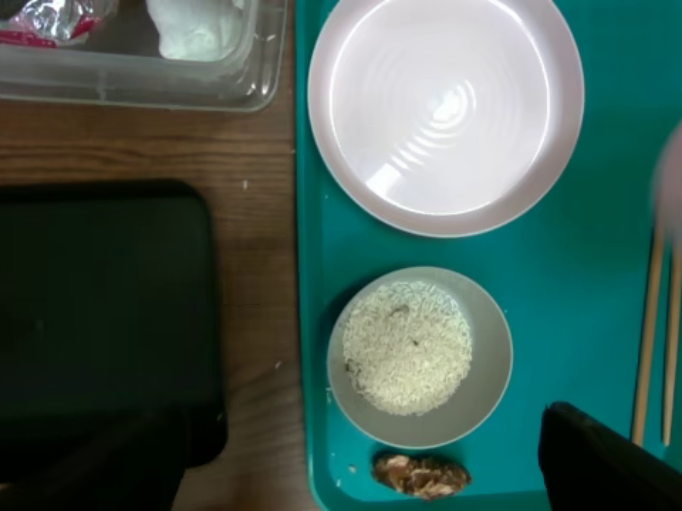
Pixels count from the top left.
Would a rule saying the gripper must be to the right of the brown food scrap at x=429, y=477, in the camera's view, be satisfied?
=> no
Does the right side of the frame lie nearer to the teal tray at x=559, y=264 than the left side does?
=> yes
